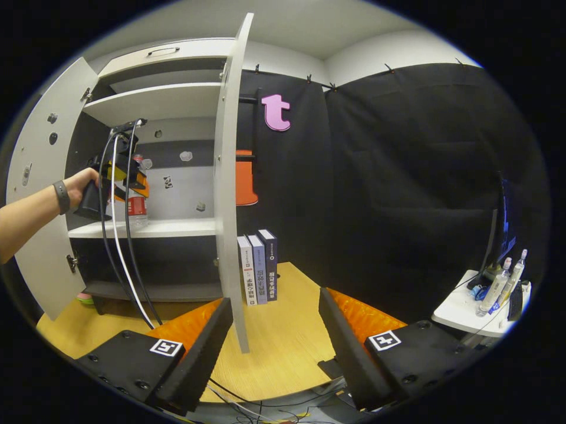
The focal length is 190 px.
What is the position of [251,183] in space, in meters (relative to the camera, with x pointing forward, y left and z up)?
(0.885, 0.150, 0.157)

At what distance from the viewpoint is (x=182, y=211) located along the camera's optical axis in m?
0.64

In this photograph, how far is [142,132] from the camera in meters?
0.52

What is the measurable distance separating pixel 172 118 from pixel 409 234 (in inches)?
46.33

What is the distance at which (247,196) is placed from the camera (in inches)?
34.98

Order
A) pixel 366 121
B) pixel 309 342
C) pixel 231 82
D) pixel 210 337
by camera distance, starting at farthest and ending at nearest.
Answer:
pixel 366 121
pixel 309 342
pixel 231 82
pixel 210 337

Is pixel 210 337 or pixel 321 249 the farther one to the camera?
pixel 321 249

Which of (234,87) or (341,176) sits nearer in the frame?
(234,87)

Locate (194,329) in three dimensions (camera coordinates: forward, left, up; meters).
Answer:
(0.083, 0.052, -0.081)

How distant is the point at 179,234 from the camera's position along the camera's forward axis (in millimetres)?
389

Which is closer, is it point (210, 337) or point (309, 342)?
point (210, 337)

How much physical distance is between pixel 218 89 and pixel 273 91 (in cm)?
60.5

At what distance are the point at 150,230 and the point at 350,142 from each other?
3.392 feet

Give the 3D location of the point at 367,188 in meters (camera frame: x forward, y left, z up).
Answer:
(0.907, -0.440, 0.139)

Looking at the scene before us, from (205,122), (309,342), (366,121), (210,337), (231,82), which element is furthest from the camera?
(366,121)

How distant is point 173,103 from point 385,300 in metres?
1.37

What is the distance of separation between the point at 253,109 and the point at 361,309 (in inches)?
40.15

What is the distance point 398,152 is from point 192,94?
0.90 m

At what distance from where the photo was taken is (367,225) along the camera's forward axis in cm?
91.4

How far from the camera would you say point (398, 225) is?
2.609 ft

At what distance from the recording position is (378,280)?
2.837ft

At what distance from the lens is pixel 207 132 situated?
625 millimetres

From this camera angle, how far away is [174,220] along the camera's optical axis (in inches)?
22.20
